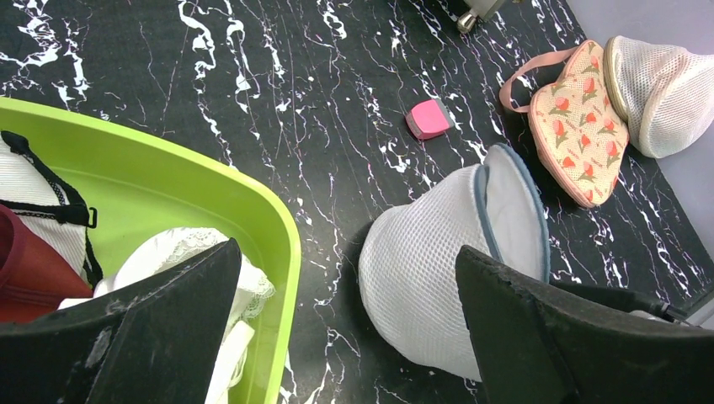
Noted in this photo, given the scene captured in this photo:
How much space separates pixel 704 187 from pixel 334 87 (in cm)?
67.0

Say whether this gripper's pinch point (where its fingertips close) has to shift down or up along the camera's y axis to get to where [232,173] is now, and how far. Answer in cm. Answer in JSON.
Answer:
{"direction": "up", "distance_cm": 4.2}

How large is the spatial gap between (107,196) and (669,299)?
2.411 ft

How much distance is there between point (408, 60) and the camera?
49.2 centimetres

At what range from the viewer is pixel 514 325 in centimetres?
9.4

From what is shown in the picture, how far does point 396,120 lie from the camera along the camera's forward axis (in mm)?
450

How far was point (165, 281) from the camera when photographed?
98mm

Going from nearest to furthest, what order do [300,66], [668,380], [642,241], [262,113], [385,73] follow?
[668,380]
[262,113]
[300,66]
[385,73]
[642,241]

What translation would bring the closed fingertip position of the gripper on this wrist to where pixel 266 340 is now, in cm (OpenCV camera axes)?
(-5.8, 7.8, 11.1)

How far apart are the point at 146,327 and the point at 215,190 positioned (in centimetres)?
21.7

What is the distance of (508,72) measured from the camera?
0.565 metres

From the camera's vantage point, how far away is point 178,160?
26.4 centimetres

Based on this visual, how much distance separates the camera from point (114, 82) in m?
0.337

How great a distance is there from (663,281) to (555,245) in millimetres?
219

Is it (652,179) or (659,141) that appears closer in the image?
(659,141)

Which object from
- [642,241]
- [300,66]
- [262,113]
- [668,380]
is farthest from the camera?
[642,241]

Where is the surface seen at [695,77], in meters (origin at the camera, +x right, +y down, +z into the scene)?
(0.503, -0.187, 0.525)

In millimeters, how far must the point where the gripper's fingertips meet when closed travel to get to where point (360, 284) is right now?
191

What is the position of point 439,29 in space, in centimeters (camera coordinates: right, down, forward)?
(13.1, -26.1, 53.6)

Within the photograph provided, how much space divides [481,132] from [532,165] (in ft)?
0.303

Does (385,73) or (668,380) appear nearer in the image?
(668,380)

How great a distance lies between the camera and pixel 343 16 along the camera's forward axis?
1.549ft

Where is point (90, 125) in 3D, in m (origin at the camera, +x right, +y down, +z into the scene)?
(-0.175, -0.054, 0.243)

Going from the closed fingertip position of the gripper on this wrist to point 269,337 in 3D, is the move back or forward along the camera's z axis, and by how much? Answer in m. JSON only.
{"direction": "forward", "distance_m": 0.107}

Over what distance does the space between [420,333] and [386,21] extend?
1.356ft

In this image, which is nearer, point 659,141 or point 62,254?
point 62,254

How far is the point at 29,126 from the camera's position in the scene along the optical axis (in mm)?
239
